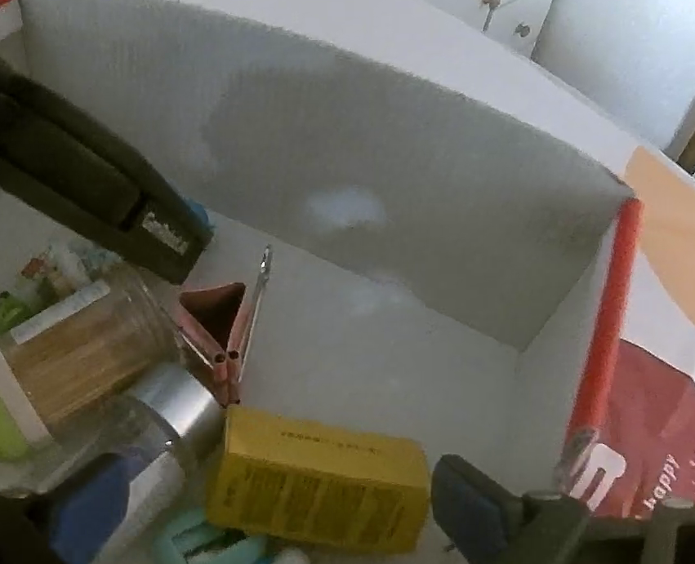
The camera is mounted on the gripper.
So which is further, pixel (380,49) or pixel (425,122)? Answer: pixel (380,49)
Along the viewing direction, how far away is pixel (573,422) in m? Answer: 0.143
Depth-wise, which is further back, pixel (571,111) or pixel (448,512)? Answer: pixel (571,111)
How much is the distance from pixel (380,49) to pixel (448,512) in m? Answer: 0.358
